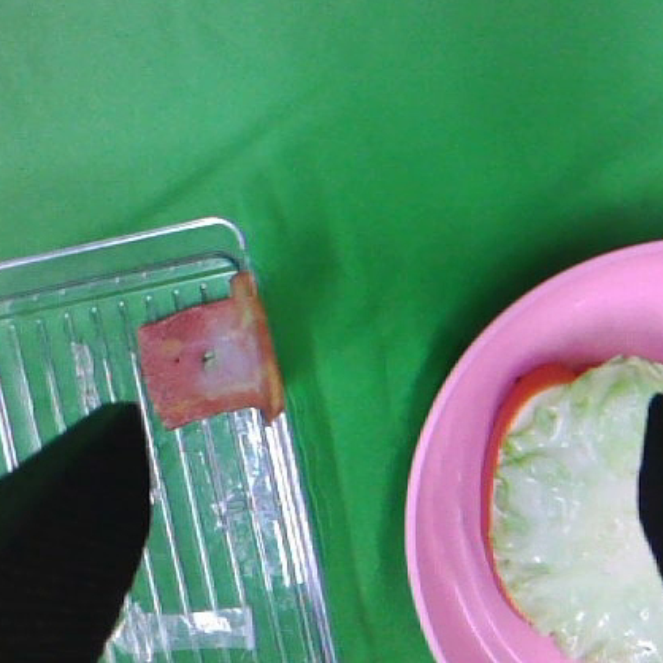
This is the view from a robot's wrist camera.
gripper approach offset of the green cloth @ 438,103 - 0.205 meters
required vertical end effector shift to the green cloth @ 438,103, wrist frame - up by 0.016 meters
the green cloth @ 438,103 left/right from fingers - right by 0.021 meters
